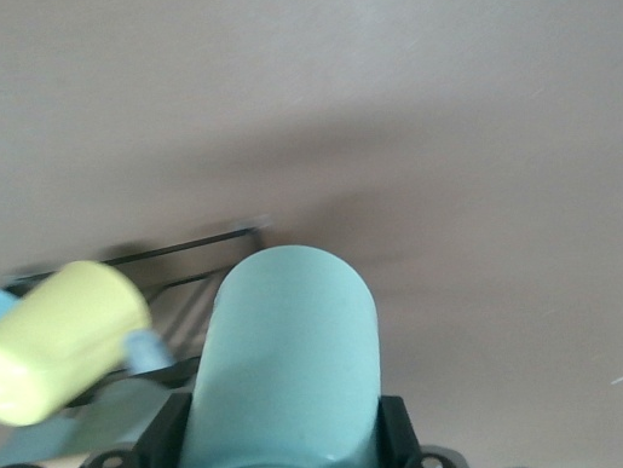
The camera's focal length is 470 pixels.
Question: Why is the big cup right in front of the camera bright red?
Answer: It's pale blue-green, not red.

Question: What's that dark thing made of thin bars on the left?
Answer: A wire rack.

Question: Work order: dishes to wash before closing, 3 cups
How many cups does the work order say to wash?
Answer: The work order says to wash 3 cups.

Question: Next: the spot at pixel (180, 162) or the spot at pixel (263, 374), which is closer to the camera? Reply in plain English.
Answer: The spot at pixel (263, 374), by the look of it.

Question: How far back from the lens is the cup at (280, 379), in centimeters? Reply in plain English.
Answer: Its depth is about 13.5 centimeters.

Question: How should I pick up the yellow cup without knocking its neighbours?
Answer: Grip its sides gently and lift slowly.

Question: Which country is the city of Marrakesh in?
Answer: Morocco.

